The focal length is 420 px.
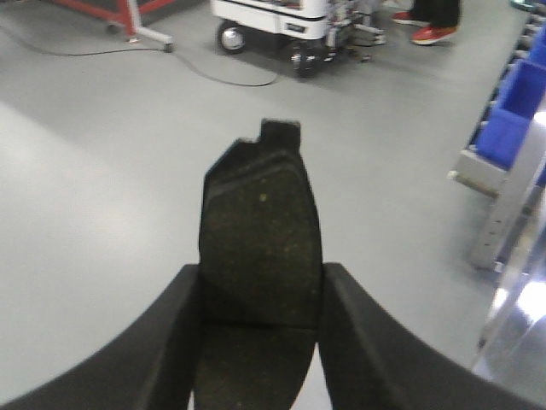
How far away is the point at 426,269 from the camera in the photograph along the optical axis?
134.9cm

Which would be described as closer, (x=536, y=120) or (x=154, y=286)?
(x=536, y=120)

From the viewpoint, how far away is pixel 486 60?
2372mm

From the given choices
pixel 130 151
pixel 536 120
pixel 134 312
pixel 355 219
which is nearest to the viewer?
pixel 536 120

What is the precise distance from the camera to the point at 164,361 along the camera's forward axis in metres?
0.07

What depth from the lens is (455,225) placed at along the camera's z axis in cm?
148.9

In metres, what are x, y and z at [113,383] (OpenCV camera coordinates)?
(-0.023, 0.030, 0.066)

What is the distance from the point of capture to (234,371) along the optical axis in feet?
0.38

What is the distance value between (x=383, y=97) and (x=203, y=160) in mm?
974

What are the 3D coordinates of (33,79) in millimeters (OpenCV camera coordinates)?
(-1247, -586, 2310)

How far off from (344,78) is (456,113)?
0.59 metres

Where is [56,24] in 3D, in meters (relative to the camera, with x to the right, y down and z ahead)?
(-1.405, -1.114, 2.892)

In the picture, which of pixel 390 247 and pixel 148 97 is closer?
pixel 390 247

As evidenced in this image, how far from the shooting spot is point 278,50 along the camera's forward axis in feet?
7.77

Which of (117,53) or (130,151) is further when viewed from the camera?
(117,53)

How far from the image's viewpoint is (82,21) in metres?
2.91

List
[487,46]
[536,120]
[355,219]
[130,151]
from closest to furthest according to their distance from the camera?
[536,120] → [355,219] → [130,151] → [487,46]

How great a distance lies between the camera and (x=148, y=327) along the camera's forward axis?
85 millimetres

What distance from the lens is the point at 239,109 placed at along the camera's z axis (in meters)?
2.06

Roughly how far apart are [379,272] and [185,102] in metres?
1.30

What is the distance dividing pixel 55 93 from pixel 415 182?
1820mm

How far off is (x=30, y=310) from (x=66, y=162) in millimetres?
714

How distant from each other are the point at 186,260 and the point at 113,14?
1957 millimetres
